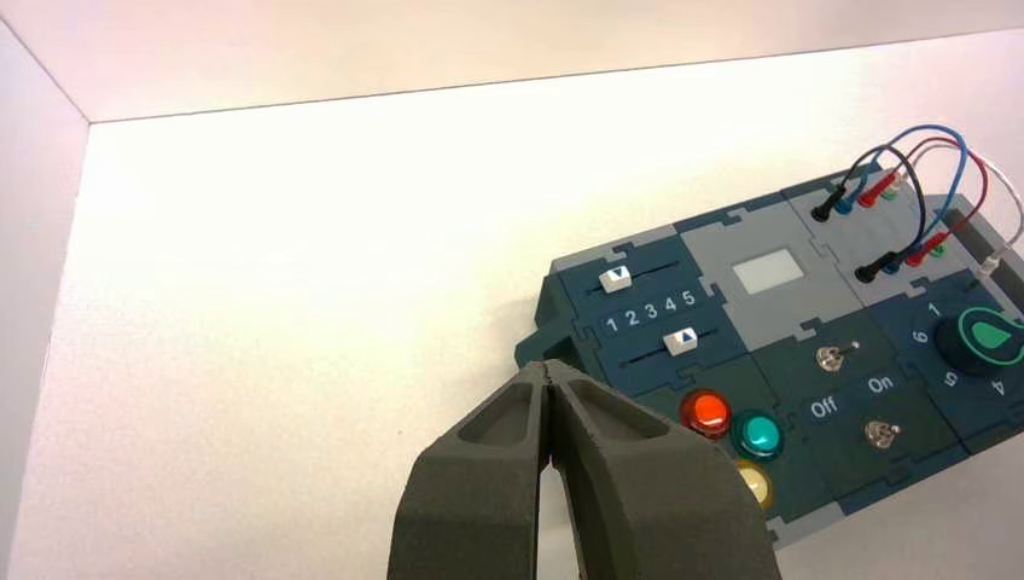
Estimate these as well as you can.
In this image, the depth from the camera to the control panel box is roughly 359 millimeters.
